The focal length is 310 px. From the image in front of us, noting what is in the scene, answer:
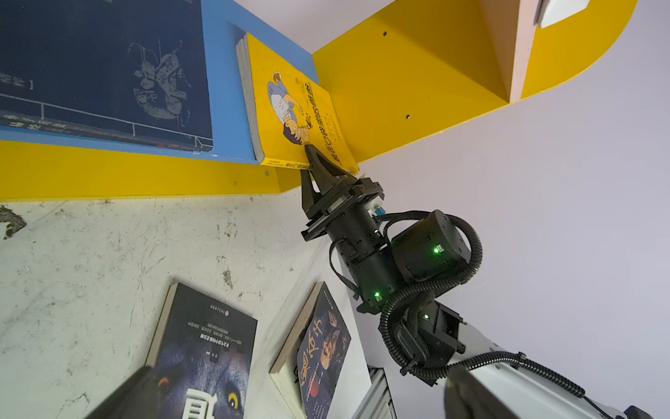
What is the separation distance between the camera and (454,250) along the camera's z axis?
0.320m

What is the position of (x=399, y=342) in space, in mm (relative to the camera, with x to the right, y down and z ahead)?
(65, 130, 339)

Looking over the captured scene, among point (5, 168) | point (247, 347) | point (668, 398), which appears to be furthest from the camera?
point (668, 398)

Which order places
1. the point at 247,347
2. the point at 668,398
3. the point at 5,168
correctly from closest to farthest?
the point at 5,168 < the point at 247,347 < the point at 668,398

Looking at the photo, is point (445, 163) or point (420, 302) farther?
point (445, 163)

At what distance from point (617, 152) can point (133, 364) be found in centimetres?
78.0

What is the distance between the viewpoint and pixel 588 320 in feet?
2.050

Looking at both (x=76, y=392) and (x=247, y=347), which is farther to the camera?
(x=247, y=347)

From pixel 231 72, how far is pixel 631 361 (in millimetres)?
787

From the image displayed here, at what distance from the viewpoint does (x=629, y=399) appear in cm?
61.3

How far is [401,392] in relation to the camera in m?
0.813

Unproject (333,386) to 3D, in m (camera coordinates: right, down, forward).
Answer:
(-0.007, 0.304, 0.585)

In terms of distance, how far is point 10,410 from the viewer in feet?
0.742

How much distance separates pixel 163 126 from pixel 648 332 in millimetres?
792

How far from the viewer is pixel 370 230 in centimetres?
36.9

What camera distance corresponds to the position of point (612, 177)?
58.9cm

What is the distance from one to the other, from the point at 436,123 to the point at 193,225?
37.0 centimetres

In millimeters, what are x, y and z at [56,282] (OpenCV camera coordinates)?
(-261, 64, 270)

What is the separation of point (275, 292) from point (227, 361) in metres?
0.148

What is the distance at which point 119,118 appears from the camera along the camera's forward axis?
0.621 ft

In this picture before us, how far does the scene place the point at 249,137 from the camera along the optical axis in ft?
1.115

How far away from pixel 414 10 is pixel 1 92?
48.5 cm

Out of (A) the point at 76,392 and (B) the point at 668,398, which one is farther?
(B) the point at 668,398
